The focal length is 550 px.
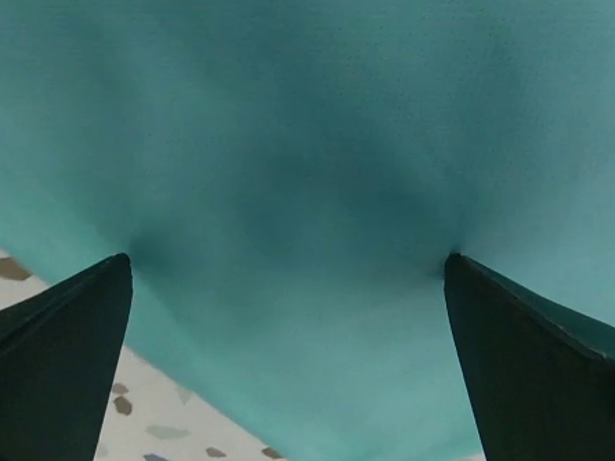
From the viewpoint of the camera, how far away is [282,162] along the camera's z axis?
0.152m

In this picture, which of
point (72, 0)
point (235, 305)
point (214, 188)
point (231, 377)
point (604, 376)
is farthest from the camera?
point (231, 377)

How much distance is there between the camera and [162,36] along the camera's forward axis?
131mm

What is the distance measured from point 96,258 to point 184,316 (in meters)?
0.037

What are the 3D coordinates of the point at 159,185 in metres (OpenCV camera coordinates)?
(-0.044, -0.013, 0.160)

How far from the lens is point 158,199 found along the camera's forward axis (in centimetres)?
16.2

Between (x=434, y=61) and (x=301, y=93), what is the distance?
0.034 m

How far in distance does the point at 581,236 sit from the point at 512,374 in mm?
76

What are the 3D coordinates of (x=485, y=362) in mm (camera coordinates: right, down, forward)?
(39, 29, 121)

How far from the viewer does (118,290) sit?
137 millimetres

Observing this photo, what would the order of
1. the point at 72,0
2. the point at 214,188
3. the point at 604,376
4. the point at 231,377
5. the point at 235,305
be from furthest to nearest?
1. the point at 231,377
2. the point at 235,305
3. the point at 214,188
4. the point at 72,0
5. the point at 604,376

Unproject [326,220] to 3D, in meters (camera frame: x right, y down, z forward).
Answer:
(0.006, -0.003, 0.164)

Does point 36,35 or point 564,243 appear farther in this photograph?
point 564,243

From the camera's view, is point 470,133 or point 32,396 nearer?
point 32,396

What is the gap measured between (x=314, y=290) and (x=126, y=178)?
69 millimetres

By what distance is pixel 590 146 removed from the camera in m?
0.146

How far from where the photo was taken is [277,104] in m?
0.141

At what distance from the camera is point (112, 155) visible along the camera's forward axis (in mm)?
154

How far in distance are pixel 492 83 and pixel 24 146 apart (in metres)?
0.131

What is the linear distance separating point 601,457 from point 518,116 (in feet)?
0.291

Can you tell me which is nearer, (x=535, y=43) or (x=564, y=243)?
(x=535, y=43)

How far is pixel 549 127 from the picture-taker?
143mm

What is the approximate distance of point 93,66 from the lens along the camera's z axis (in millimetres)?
137
